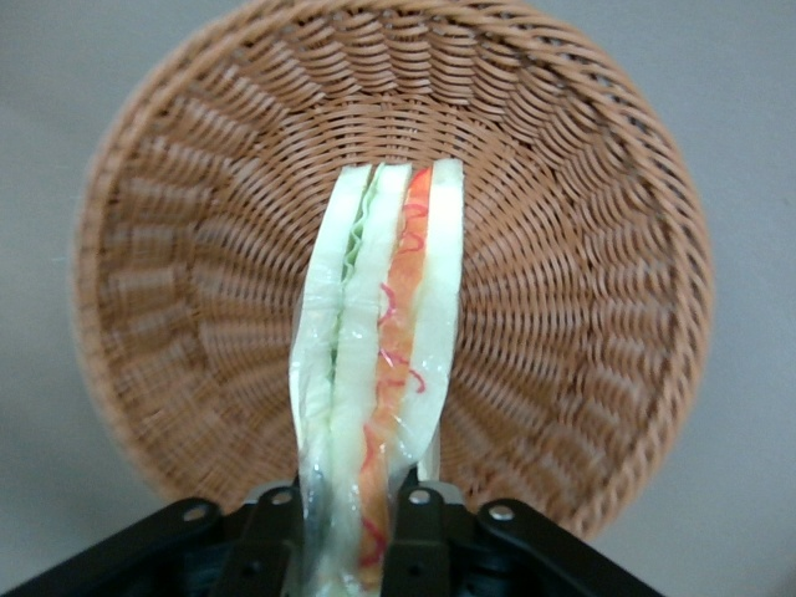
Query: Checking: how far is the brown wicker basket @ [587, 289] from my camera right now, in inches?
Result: 9.9
